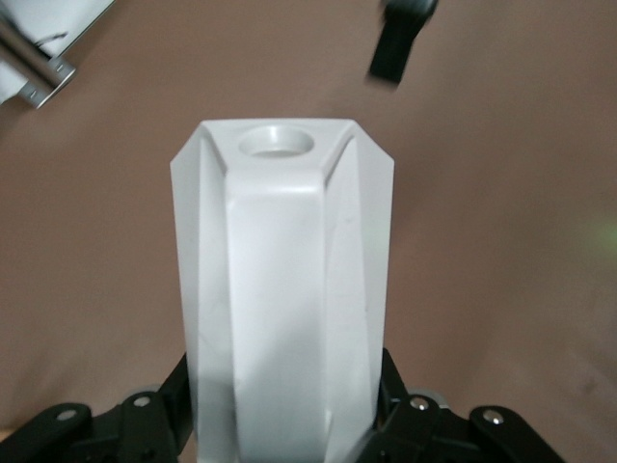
Query: Report the depth value at the point at column 312, row 320. [metres] Reply in plain English.
Result: Looks like 0.090 m.
Query: camera distance: the point at column 233, row 269 less than the point at column 455, row 295?
Result: yep
Query: Could you tell me how far apart the point at column 233, row 269 and the point at column 226, row 228 really are? [metres] Reply in plain English.
Result: Roughly 0.010 m.
Query: Work out how far the point at column 455, row 295 is from the point at column 312, row 320. [metres] Reply in plain English.
Result: Approximately 0.591 m.
